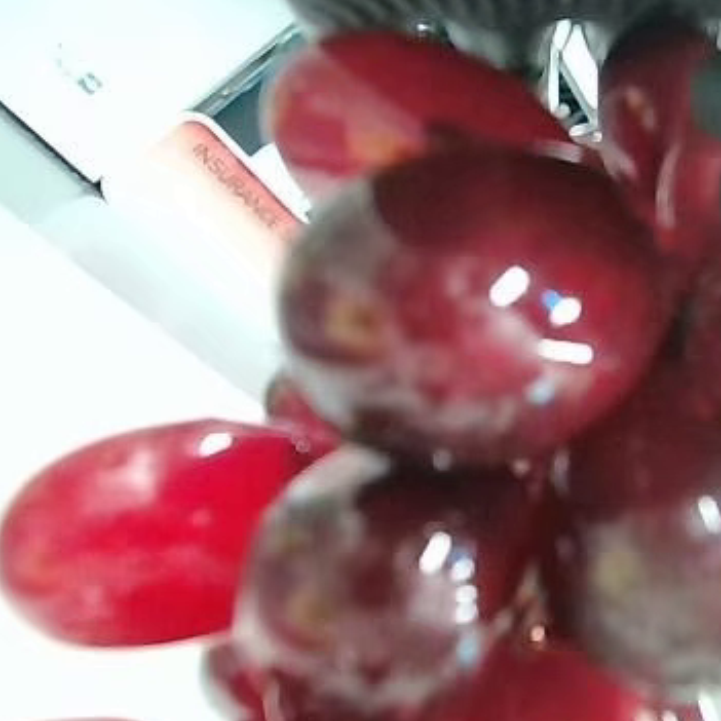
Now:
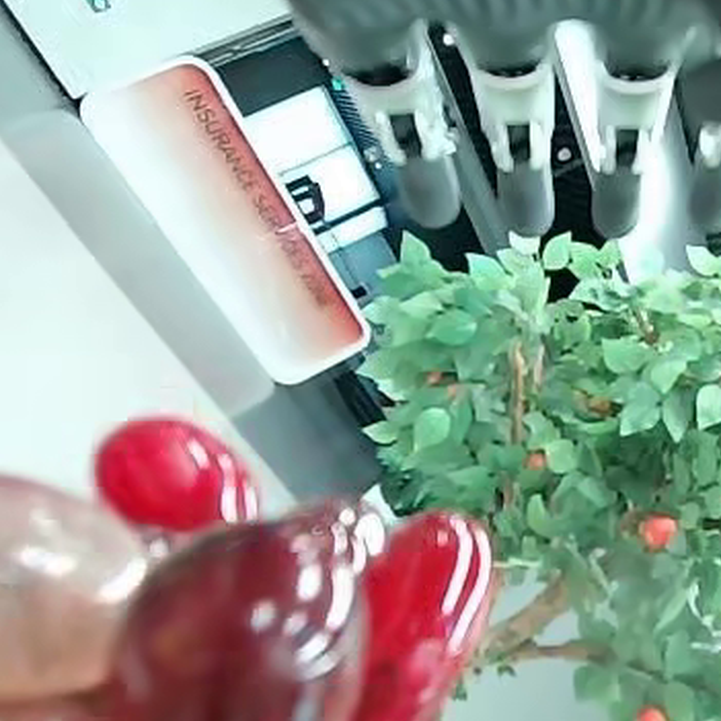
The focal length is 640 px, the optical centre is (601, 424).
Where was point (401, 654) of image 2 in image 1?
moved
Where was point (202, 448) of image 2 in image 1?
moved
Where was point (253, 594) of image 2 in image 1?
moved
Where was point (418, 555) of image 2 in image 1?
moved
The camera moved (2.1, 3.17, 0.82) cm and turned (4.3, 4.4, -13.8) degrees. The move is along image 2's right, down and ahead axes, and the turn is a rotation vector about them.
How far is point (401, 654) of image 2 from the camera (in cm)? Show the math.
In image 1: it moved, so can't triangulate
Estimated depth ≈ 7.0 cm
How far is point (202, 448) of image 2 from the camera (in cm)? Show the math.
In image 1: it moved, so can't triangulate
Estimated depth ≈ 8.3 cm
